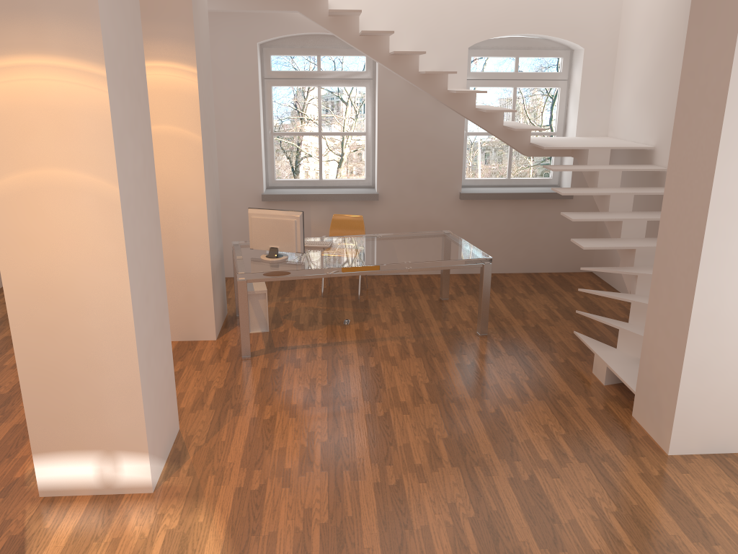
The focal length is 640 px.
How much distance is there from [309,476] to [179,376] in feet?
5.74

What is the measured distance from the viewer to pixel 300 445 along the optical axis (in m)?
4.14

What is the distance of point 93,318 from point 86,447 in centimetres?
77

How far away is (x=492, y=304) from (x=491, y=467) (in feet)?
9.89

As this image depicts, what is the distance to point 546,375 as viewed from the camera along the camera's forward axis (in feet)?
16.8

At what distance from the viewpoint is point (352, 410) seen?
4.57 meters

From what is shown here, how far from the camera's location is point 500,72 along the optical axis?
24.4 ft

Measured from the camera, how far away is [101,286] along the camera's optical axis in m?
3.28

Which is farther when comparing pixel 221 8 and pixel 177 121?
pixel 221 8

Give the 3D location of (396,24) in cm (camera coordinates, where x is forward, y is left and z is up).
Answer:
(689, -30, 272)

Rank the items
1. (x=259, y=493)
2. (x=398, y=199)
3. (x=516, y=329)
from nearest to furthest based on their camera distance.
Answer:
(x=259, y=493), (x=516, y=329), (x=398, y=199)

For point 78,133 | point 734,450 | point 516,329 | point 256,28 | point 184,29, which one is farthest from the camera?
point 256,28

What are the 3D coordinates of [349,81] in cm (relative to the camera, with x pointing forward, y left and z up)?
(734, 23, 225)

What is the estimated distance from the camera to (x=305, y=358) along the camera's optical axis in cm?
542

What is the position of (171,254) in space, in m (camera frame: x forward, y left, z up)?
(5.52, 1.70, 0.19)

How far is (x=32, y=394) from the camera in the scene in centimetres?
343

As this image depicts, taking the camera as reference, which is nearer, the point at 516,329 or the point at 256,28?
the point at 516,329

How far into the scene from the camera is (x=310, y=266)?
539 cm

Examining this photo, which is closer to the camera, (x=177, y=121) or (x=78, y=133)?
(x=78, y=133)

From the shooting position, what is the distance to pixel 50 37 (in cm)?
292

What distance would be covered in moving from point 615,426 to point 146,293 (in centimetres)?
318

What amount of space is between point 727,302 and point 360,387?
8.38ft

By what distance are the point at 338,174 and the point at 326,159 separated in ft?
0.96
